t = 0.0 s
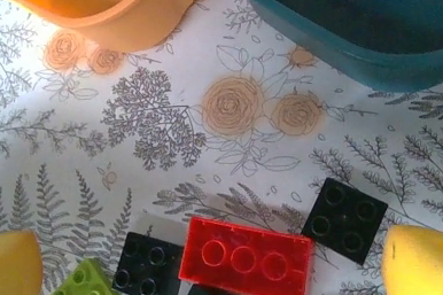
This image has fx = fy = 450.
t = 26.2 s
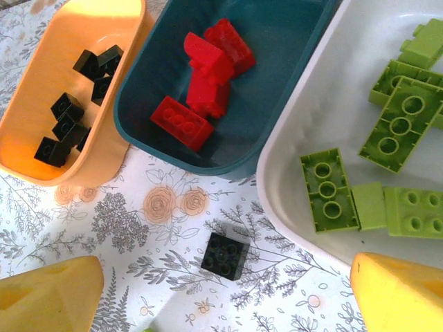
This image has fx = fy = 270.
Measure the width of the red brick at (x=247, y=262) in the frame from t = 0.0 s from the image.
3.2 centimeters

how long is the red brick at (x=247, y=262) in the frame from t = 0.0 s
6.6 centimeters

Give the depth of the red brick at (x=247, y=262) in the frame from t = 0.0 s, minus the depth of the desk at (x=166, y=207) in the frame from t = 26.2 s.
-6.1 centimeters

